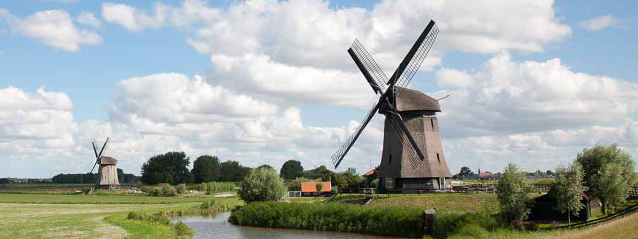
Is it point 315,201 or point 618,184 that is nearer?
point 618,184

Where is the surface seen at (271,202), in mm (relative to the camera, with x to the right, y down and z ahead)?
(-3685, 6533, 49844)

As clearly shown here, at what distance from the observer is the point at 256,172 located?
55281mm

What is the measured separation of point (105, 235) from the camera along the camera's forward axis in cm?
3584

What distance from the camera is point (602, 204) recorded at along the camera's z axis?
41.9 m

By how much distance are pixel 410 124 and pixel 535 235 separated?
19444 mm

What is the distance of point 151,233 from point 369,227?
13.8m

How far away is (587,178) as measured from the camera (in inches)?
1705

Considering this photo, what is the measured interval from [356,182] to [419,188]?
26.3 meters

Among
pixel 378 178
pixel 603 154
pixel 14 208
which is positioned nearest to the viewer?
pixel 603 154

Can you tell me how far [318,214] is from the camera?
45.2 meters

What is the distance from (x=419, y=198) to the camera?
46.1m

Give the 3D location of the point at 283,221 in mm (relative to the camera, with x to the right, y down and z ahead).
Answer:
(-2654, 7584, 47062)

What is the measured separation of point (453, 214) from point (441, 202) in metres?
7.54

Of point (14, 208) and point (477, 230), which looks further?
point (14, 208)

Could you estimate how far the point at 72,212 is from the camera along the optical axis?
185ft

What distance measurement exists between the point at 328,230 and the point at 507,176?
522 inches

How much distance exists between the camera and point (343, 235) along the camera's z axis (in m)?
40.4

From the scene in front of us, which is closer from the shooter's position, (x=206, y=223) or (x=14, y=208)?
(x=206, y=223)

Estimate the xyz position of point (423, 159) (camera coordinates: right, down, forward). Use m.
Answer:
(8.18, 3.15, 49.66)

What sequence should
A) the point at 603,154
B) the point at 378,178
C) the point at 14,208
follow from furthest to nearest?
the point at 14,208 > the point at 378,178 > the point at 603,154

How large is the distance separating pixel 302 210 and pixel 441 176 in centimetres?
1158

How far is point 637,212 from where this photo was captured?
1405 inches
